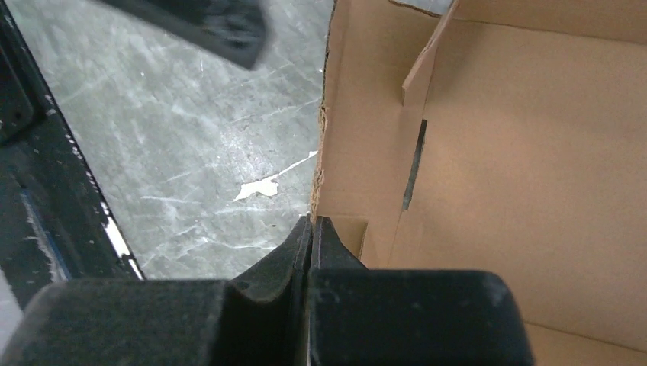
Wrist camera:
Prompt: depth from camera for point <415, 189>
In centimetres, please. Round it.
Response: About 22 cm

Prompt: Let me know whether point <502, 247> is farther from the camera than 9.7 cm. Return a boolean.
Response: True

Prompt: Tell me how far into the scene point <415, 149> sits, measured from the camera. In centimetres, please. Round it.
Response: About 21 cm

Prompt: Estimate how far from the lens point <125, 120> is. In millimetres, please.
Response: About 265 mm

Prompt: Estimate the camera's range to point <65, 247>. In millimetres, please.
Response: About 277 mm

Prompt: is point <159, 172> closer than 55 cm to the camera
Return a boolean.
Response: True

